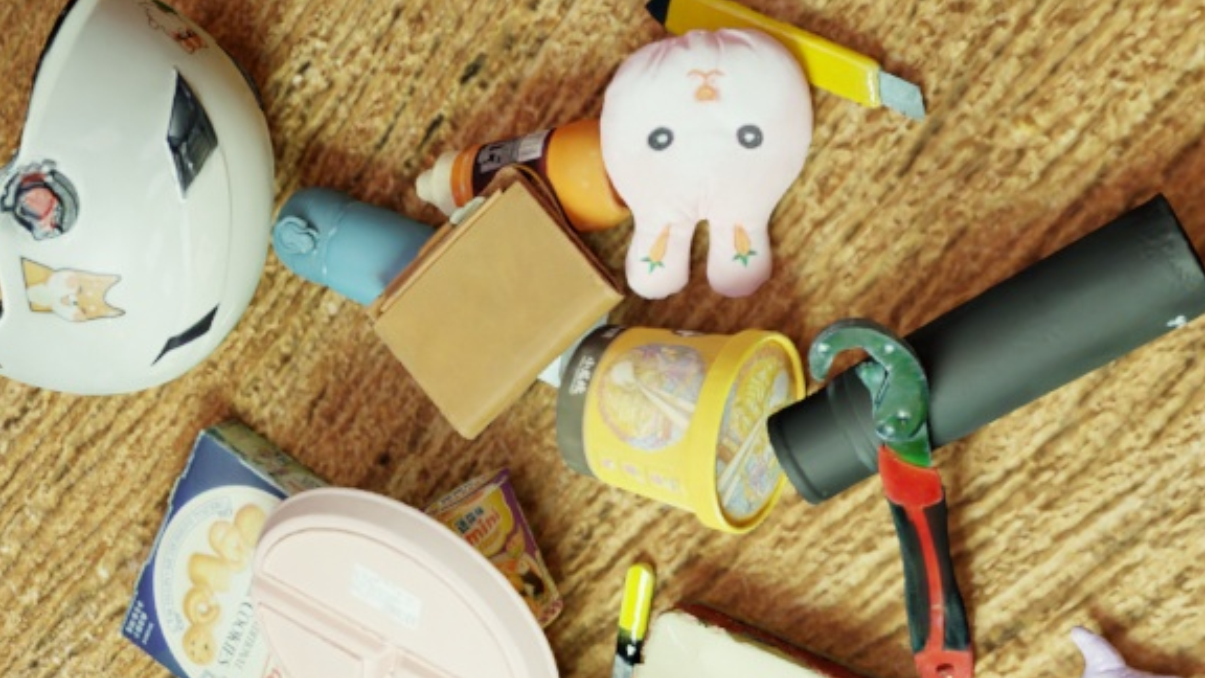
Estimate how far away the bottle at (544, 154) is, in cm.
117.4
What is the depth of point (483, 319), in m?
1.129
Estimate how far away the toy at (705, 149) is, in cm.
110.8
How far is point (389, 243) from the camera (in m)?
1.176
